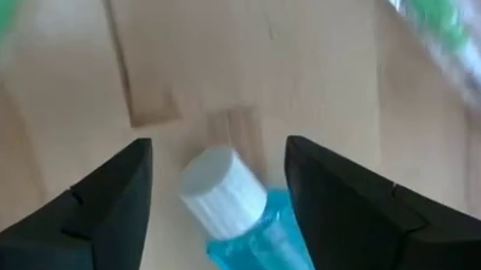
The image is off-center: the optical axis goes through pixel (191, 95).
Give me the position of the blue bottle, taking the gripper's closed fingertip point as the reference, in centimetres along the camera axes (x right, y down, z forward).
(1.3, 3.7, 2.7)
